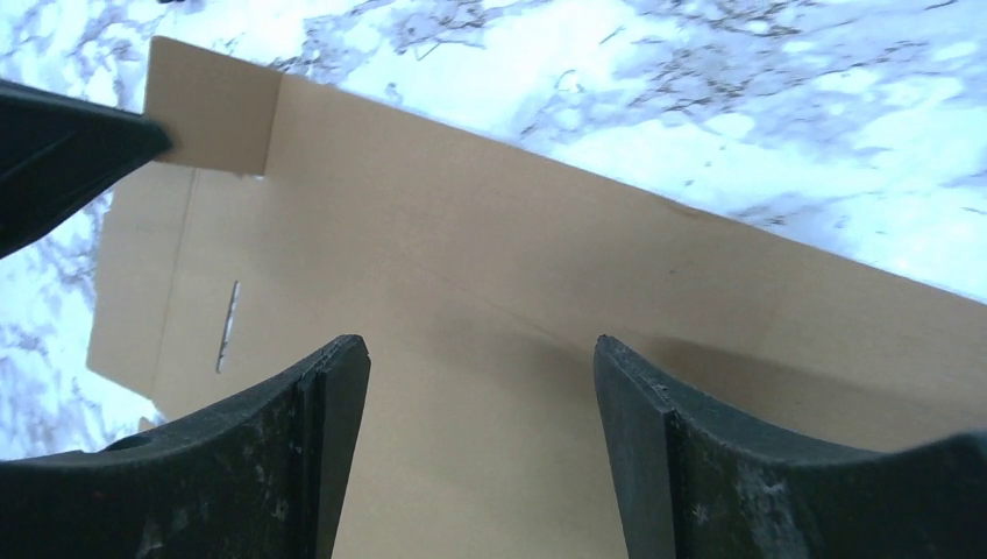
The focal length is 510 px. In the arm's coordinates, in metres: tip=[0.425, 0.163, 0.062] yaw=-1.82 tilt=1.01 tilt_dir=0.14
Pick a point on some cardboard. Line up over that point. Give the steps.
Cardboard: at (412, 235)
Going straight down, the gripper lands at: (547, 336)
Offset right in the image ~ -0.063 m
Offset up in the image ~ 0.041 m
Image right, in the arm's axes = (cos(yaw), sin(yaw)) = (cos(-1.82), sin(-1.82)) = (-0.247, -0.969)
Image up, in the arm's axes = (-sin(yaw), cos(yaw)) = (0.969, -0.247)
Move = offset right * image right + offset up * image up = -0.063 * (-0.247, -0.969) + 0.041 * (0.969, -0.247) = (0.055, 0.051) m
New position = tip + move = (0.425, 0.163) + (0.055, 0.051) = (0.480, 0.214) m
Length of the move = sqrt(0.055**2 + 0.051**2) = 0.075 m
Lined up before moving (within 0.02 m)? 0.075 >= 0.02, so no
